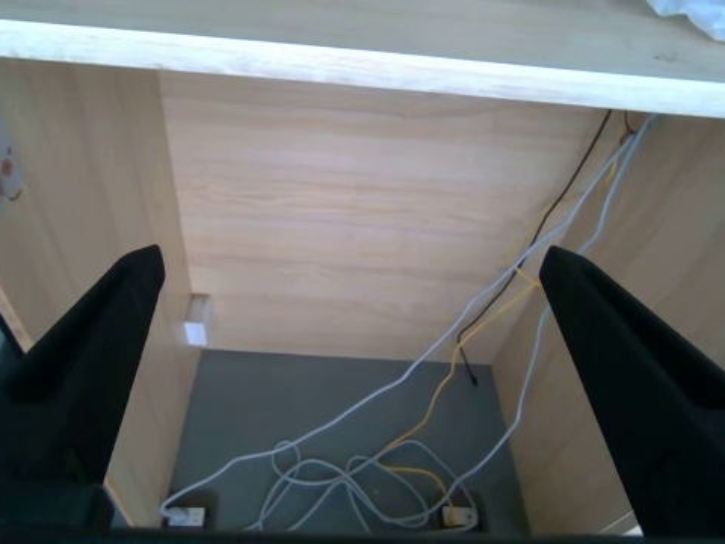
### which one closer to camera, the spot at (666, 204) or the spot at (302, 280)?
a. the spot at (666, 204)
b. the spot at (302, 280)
a.

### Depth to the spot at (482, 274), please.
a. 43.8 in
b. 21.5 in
a.

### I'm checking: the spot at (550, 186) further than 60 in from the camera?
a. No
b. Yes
a.

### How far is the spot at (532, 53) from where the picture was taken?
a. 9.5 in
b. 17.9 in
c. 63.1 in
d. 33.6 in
a.

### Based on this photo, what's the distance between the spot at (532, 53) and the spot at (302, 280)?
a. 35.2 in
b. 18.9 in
a.

